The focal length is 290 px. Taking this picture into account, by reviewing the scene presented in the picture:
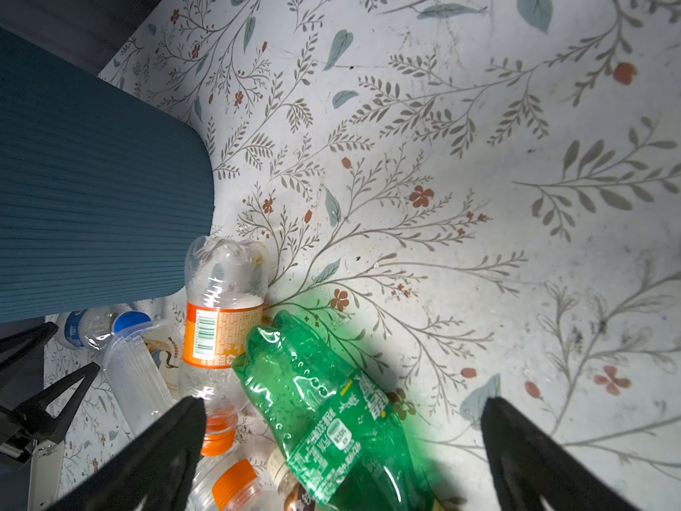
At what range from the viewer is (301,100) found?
241 millimetres

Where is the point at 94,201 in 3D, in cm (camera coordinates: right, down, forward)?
(-18.1, -3.8, 21.3)

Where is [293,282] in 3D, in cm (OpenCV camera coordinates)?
(-3.9, 2.0, 23.9)

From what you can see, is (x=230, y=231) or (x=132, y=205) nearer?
(x=132, y=205)

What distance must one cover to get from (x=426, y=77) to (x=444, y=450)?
0.219 metres

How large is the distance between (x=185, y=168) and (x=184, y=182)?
14 mm

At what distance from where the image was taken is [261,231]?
10.29 inches

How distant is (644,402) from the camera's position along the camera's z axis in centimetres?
12.7

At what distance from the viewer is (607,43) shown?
0.448ft

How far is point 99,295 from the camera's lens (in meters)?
0.254

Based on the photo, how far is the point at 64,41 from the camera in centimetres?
44.0

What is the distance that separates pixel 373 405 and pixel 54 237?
23.6cm

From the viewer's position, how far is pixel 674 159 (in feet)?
0.406

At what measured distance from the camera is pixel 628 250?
0.430 ft

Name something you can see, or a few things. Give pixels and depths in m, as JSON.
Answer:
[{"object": "green bottle", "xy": [330, 398], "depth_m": 0.177}]

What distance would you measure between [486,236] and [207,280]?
18.4 cm

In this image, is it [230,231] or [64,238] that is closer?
[64,238]
